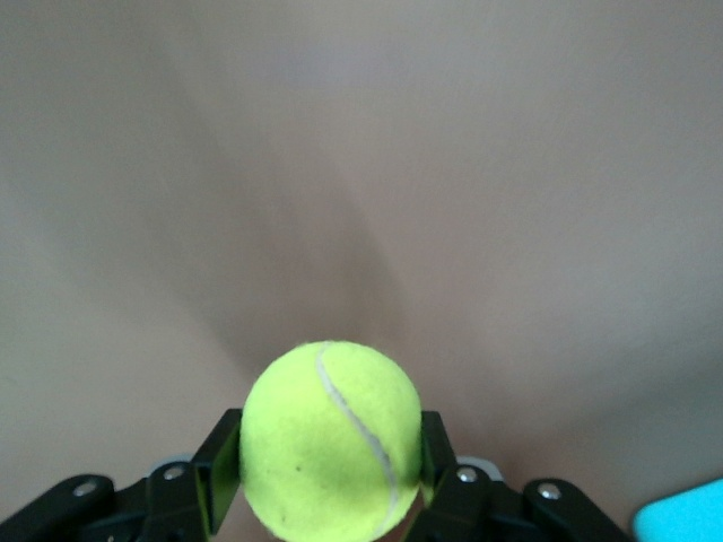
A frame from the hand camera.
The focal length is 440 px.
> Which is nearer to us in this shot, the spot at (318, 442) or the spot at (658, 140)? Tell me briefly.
the spot at (318, 442)
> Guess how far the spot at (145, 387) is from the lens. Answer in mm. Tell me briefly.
About 202 millimeters from the camera.
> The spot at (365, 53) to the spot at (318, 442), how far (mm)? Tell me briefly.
Roughly 135 millimeters in a straight line.
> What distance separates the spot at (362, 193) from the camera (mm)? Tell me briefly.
Somewhere near 171 millimeters.
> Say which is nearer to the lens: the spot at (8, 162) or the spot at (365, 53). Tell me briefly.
The spot at (365, 53) is the nearer one.
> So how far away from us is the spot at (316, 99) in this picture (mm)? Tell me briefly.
Depth: 166 millimeters.
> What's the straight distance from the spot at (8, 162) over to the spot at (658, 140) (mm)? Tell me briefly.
They're about 261 millimeters apart.
